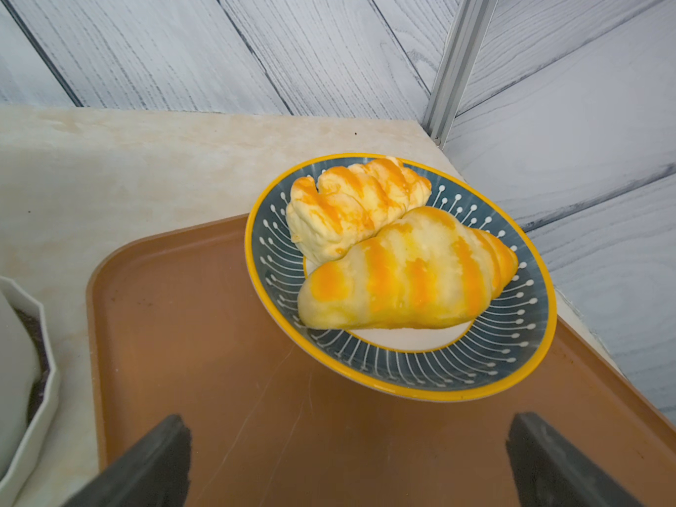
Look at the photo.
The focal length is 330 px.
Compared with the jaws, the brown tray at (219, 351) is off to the left.
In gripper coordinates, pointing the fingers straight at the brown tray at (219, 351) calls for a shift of 75 mm to the left and 49 mm down.
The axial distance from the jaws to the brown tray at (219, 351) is 72 mm.
